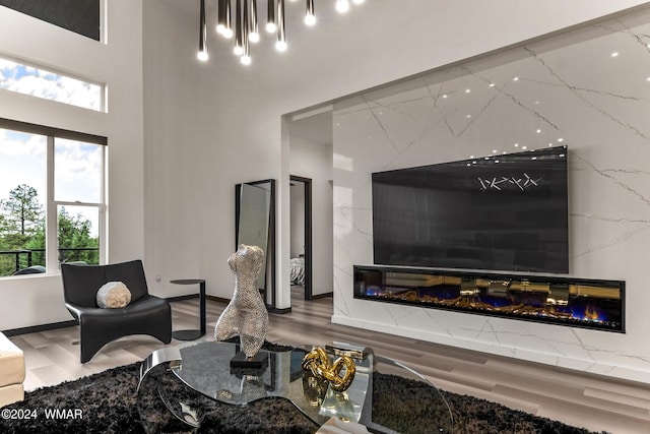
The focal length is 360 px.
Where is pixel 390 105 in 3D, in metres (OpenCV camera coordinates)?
(0.76, -1.29, 4.21)

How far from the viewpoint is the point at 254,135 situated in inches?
221

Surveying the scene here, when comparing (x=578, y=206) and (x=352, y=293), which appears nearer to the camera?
(x=578, y=206)

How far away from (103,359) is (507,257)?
149 inches

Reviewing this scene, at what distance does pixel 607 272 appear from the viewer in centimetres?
293

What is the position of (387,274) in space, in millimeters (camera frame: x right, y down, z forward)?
(724, 671, 4230)

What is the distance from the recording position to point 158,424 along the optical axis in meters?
2.13

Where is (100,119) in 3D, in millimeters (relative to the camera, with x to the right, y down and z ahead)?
(-2982, -1293, 4836)

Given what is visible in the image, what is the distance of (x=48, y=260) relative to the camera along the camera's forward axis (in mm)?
4465

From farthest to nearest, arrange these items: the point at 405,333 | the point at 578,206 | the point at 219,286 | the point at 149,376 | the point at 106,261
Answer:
the point at 219,286
the point at 106,261
the point at 405,333
the point at 578,206
the point at 149,376

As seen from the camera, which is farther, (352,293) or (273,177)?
(273,177)

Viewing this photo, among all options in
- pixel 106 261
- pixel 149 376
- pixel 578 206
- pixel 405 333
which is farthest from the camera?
pixel 106 261

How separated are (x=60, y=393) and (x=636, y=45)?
500 cm

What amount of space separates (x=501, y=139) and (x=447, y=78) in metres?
0.88

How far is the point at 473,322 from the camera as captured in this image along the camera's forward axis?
141 inches

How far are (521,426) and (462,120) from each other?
2.70m

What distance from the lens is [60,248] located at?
457 cm

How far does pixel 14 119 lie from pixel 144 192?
1.87 meters

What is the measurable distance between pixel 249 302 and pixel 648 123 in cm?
322

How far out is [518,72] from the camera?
336cm

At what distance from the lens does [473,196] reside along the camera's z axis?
11.5 feet

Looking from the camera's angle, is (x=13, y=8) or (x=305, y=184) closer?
(x=13, y=8)

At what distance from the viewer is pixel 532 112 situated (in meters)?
3.27
